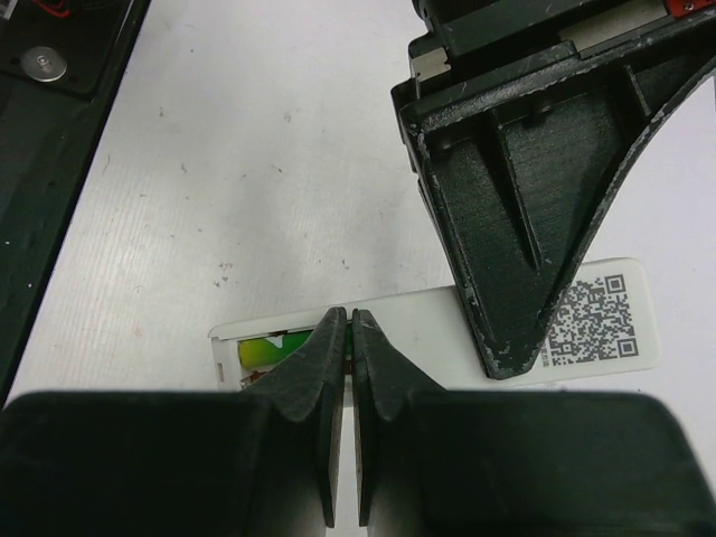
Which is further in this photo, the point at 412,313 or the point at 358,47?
the point at 358,47

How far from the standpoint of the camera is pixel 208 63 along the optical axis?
0.389 meters

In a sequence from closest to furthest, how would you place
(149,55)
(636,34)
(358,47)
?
(636,34) → (149,55) → (358,47)

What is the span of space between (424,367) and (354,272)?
0.819ft

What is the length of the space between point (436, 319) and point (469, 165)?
0.049 metres

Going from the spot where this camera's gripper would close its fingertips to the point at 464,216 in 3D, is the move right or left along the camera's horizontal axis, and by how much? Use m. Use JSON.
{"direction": "right", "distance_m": 0.036}

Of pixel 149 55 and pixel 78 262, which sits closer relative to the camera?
pixel 78 262

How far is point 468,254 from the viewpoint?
0.133 meters

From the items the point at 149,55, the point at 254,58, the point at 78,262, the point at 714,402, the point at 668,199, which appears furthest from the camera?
the point at 668,199

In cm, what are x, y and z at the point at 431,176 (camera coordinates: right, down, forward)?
(2.2, -2.6, 12.8)

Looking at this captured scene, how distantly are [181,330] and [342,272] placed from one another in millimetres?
139

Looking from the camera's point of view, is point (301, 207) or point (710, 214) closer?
point (301, 207)

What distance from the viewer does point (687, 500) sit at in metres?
0.029

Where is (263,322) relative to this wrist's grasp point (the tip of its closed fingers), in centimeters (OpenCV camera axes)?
(-2.9, 0.1, 0.5)

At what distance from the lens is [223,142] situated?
0.378 m

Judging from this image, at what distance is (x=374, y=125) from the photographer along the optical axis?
42.8 centimetres

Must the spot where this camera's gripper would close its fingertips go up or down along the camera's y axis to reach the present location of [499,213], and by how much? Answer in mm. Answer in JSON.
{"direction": "up", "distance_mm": 35}

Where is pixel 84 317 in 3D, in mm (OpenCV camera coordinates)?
(-197, 37, 318)

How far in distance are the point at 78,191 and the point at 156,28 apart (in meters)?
0.162

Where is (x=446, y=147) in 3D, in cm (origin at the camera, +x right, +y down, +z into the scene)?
(2.7, -3.6, 13.1)

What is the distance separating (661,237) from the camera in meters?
0.520

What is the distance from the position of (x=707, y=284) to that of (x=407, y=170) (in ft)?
1.330

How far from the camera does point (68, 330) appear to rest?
31.3cm

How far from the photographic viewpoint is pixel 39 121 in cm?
33.5

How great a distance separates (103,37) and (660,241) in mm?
613

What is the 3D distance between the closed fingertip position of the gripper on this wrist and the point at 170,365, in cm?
23.2

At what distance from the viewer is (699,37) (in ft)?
0.378
